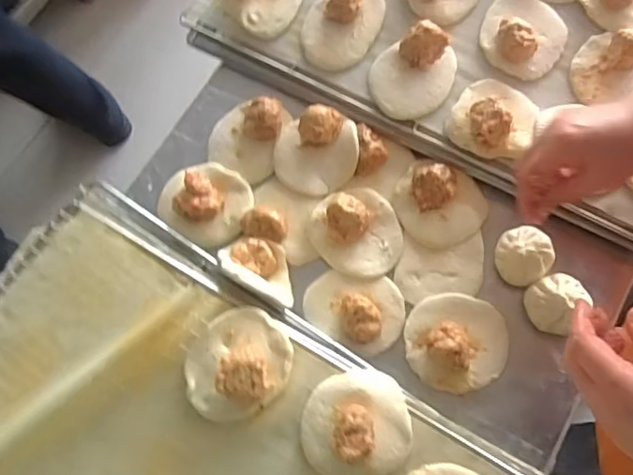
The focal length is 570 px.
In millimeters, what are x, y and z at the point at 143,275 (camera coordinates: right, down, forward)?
(-158, 35, 539)

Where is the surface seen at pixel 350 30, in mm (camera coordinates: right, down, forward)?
(37, -223, 610)

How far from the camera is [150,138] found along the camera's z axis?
1.868 m

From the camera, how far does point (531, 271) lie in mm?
520

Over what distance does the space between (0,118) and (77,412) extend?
149.9cm

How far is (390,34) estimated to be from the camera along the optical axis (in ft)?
2.031

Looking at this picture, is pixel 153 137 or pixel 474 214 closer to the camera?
pixel 474 214

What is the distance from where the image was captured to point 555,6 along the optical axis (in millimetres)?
603

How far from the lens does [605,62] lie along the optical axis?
0.561m

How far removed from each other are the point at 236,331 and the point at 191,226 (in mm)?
131

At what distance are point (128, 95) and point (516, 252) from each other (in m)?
1.582

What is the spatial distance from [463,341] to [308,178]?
22.5cm

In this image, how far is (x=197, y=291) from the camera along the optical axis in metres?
0.527

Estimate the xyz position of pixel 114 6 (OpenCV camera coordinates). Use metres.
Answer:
(-0.579, -0.669, 1.683)

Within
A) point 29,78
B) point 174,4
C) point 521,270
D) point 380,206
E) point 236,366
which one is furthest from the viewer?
point 174,4

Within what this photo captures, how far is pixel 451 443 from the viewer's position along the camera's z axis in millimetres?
471

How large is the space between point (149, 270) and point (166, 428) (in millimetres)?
141

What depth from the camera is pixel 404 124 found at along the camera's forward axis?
0.580 meters

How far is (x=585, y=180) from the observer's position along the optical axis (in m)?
0.447

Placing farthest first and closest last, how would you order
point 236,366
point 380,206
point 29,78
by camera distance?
point 29,78
point 380,206
point 236,366

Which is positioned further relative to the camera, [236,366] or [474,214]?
[474,214]

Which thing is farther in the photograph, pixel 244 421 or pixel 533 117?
pixel 533 117

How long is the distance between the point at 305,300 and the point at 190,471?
178mm
